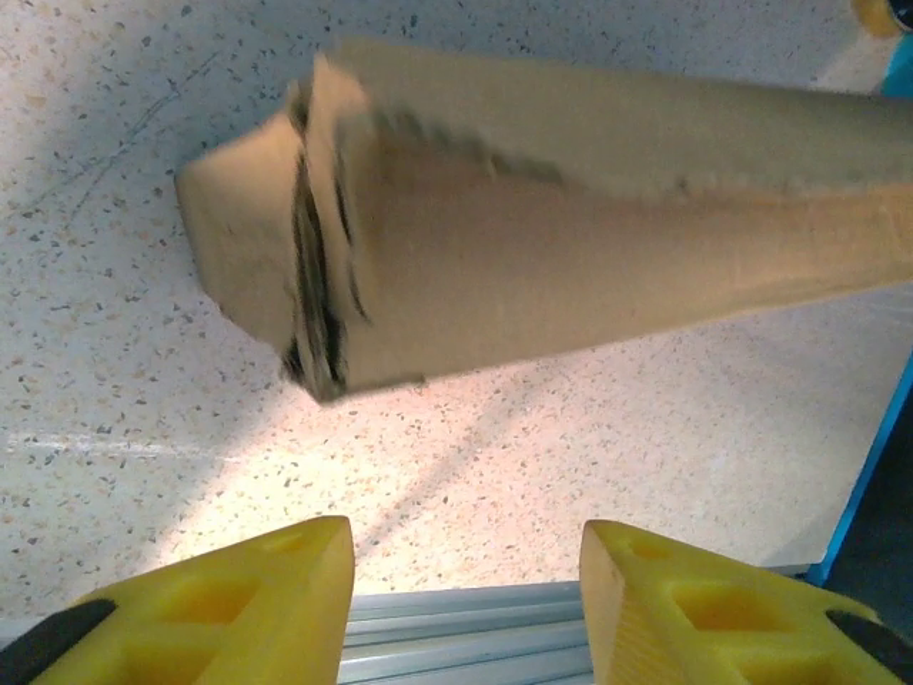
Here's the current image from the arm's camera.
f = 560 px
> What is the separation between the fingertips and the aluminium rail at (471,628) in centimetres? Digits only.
33.0
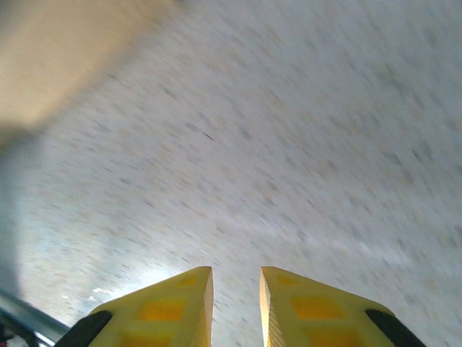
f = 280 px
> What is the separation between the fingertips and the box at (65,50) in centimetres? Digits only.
18.2
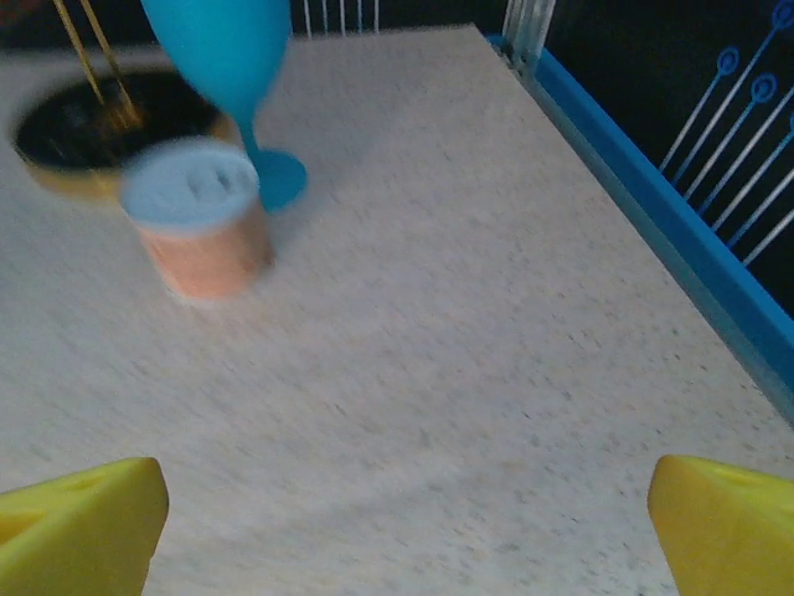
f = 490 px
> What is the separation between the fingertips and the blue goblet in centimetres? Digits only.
25.9
